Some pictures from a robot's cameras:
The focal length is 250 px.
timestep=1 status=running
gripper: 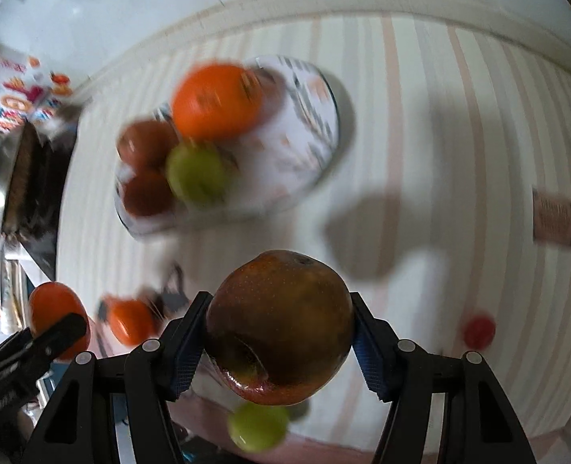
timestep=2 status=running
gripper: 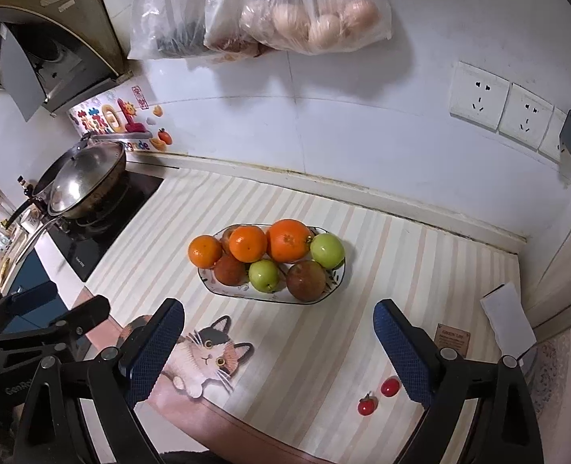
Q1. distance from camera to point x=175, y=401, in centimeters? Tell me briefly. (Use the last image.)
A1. Looks like 32.6cm.

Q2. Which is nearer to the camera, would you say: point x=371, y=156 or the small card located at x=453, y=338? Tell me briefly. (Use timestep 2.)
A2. The small card located at x=453, y=338 sits closer.

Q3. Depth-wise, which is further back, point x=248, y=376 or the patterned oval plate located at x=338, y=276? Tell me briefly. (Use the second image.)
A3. The patterned oval plate located at x=338, y=276, I'd say.

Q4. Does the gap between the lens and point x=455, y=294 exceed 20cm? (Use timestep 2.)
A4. Yep

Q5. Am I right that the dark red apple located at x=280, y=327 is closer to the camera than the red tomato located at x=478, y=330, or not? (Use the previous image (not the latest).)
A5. Yep

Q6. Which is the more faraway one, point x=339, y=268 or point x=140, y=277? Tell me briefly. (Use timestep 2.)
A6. Point x=140, y=277 is further away.

